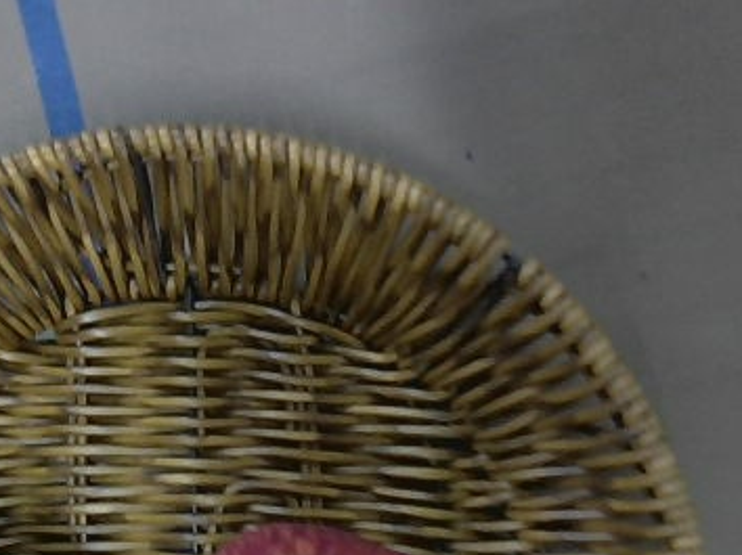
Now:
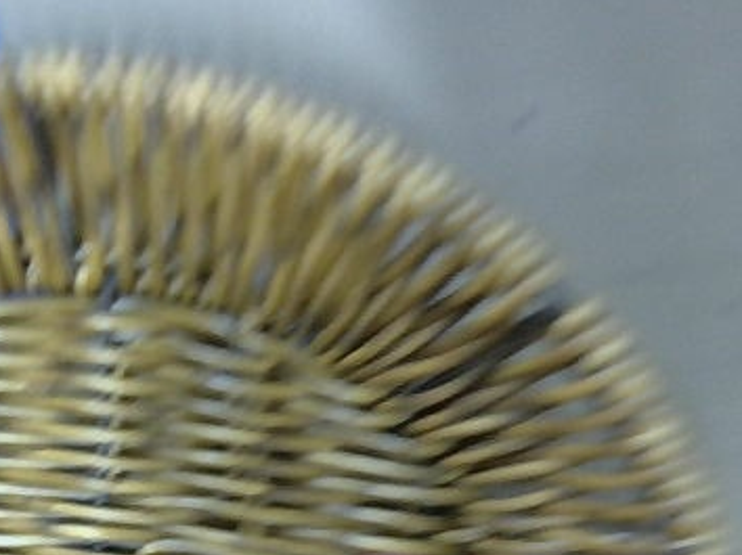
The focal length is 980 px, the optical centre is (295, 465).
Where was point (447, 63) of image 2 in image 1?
[369, 116]
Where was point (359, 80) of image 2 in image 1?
[309, 133]
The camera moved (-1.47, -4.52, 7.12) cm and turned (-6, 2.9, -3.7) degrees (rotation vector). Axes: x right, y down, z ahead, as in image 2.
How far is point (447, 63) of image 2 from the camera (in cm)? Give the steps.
Same point in image 1: (369, 116)
Lens distortion: small
Corrected for the turn = (369, 116) rotated by (6, -2.9, 3.7) degrees = (348, 1)
Shift in x = 348 − 447 = -99 px
Pixels from centre = 348 − 295 = 53 px
Depth = (focal length × move right − pixels from centre × move ahead) ÷ shift = (980 × (-1.47) − 53 × 7.12) ÷ (-99) = (-1440.6 − 377.36) ÷ (-99) = -1817.96 ÷ (-99) = 18.4 cm
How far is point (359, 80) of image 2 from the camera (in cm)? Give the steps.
Same point in image 1: (309, 133)
Lens distortion: small
Corrected for the turn = (309, 133) rotated by (6, -2.9, 3.7) degrees = (285, 14)
Shift in x = 285 − 359 = -74 px
Pixels from centre = 285 − 295 = -10 px
Depth = (focal length × move right − pixels from centre × move ahead) ÷ shift = (980 × (-1.47) − (-10) × 7.12) ÷ (-74) = (-1440.6 − (-71.2)) ÷ (-74) = -1369.4 ÷ (-74) = 18.5 cm
